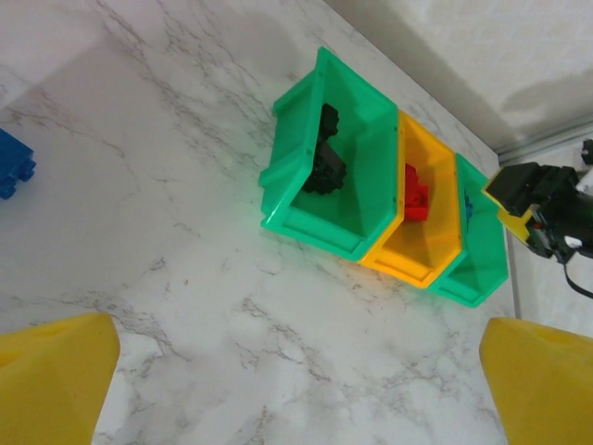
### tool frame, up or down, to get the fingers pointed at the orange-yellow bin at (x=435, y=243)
Down.

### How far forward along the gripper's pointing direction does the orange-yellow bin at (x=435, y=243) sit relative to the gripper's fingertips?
31.0 cm.

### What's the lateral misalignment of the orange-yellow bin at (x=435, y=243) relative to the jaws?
Right: 16.7 cm.

